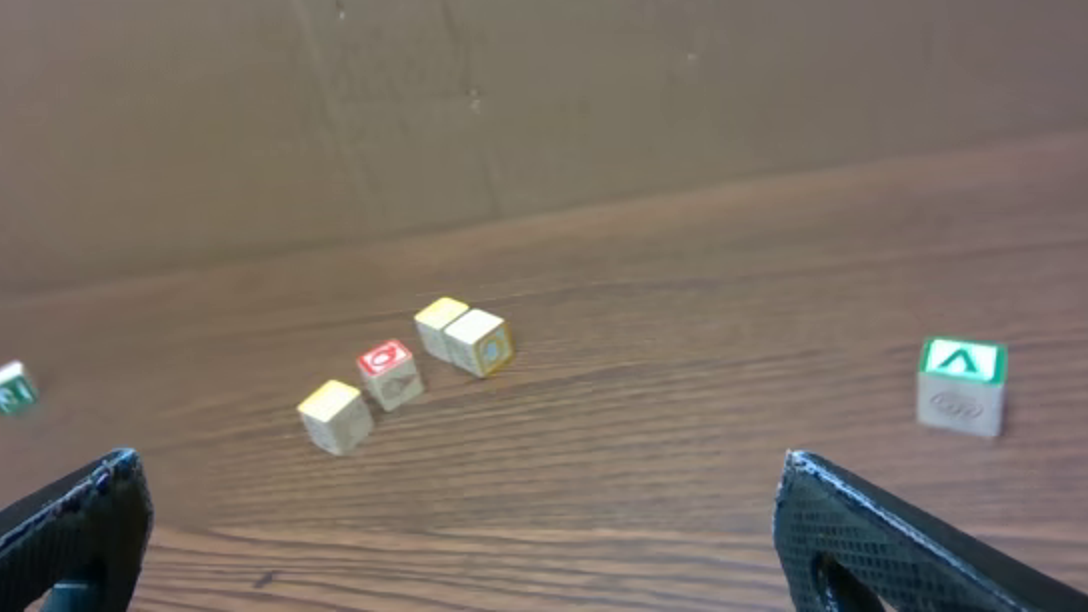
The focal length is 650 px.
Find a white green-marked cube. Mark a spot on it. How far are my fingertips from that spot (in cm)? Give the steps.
Where the fingertips would meet: at (456, 487), depth ≈ 9.5 cm
White green-marked cube: at (965, 365), depth ≈ 27.8 cm
Ahead = object depth - fingertip depth = 27.8 - 9.5 = 18.3 cm
Right of the fingertips ≈ 22.0 cm
Down from the fingertips ≈ 1.5 cm
Straight-line distance = sqrt(ahead^2 + right^2 + down^2) = sqrt(18.3^2 + 22.0^2 + 1.5^2) = 28.7 cm
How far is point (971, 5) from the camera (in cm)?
47.2
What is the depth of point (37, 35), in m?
0.695
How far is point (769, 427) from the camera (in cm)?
31.9
